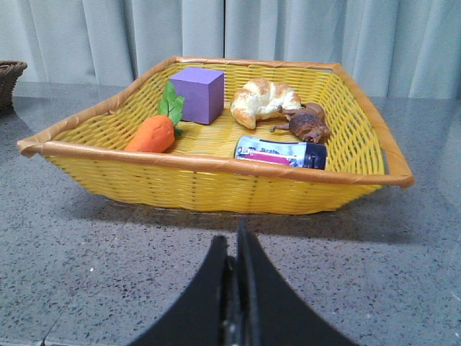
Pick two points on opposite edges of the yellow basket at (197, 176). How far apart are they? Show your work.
True size ~ 29.3 cm
Edge pixels: (50, 126), (396, 143)
Size in the image = sqrt((396 - 50)**2 + (143 - 126)**2) = 346 px
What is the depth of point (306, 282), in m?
0.23
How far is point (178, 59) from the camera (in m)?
0.59
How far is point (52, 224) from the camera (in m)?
0.29
